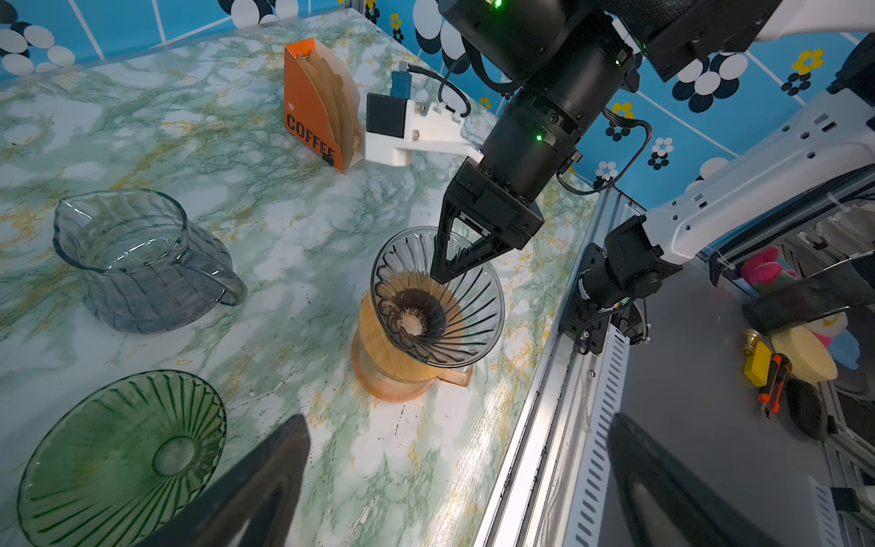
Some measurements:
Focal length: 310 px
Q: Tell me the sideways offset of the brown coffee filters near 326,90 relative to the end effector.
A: 16.7 centimeters left
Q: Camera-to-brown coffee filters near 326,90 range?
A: 40.5 centimeters
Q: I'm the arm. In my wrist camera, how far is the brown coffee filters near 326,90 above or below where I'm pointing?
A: 8.6 centimeters up
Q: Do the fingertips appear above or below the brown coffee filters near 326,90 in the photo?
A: below
